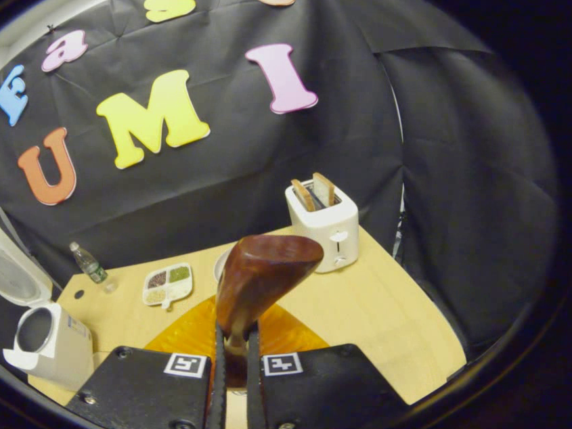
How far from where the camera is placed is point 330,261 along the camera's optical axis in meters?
0.48

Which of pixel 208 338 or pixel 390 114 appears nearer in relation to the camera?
pixel 208 338

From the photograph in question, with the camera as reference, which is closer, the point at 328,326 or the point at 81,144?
the point at 328,326

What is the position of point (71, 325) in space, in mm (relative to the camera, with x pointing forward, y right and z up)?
(248, -469, -313)

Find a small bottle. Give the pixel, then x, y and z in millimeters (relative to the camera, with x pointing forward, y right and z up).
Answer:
[88,263], at (434, -574, -179)

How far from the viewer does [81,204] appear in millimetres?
542

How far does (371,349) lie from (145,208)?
0.80 metres

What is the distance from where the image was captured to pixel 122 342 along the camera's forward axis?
335mm

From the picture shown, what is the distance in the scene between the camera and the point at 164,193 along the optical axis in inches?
25.55

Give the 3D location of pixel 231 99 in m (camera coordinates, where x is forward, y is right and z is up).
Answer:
(0.601, -0.154, 0.427)

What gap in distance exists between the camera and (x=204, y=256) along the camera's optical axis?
0.64 metres

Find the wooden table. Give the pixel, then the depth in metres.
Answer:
[387,313], 0.365 metres

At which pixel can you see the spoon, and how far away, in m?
(265,277), 0.070 m

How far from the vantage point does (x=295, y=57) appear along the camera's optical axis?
1.906 ft

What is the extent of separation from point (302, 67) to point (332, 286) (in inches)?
30.42

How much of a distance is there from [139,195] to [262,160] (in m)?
0.45

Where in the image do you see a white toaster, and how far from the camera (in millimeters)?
(323,222), 428 millimeters

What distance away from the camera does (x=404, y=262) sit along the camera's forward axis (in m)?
1.07

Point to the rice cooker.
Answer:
(51, 341)

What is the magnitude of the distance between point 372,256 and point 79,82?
3.835 feet

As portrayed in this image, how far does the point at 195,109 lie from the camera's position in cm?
58.5

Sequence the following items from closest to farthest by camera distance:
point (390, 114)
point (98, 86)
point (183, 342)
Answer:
point (183, 342), point (98, 86), point (390, 114)
